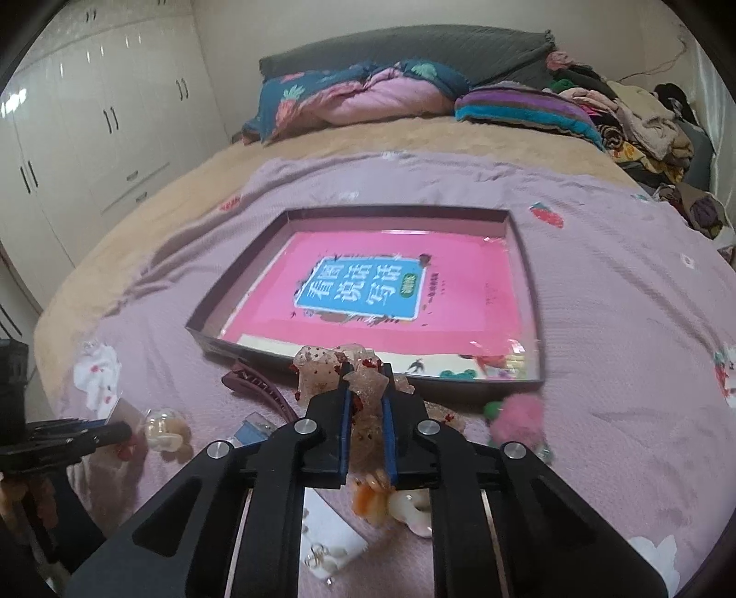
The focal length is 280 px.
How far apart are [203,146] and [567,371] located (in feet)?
9.588

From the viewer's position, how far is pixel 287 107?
100.4 cm

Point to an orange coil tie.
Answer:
[368, 499]

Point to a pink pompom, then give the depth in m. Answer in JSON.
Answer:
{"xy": [515, 414], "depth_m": 0.140}

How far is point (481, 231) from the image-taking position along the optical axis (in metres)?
0.316

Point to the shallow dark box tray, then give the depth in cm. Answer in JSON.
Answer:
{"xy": [529, 276], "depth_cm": 21.7}

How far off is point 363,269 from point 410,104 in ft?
3.536

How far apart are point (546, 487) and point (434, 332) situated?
18.4 centimetres

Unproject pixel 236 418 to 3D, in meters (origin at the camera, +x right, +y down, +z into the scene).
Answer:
(-0.105, 0.094, 0.197)

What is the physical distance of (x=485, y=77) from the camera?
4.094 ft

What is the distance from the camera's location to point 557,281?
24.3cm

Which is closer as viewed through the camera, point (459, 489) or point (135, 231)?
point (459, 489)

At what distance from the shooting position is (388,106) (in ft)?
3.249

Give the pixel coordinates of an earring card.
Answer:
(327, 548)

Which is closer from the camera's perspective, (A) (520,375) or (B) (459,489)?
(B) (459,489)

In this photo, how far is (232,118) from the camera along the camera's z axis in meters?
2.113

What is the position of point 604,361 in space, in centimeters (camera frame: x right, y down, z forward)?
(20.0, 5.0, 17.0)

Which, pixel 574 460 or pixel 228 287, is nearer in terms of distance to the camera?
pixel 574 460

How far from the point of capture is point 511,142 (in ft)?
2.108

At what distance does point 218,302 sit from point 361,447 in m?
0.235

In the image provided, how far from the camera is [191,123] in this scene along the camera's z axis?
1.808 m
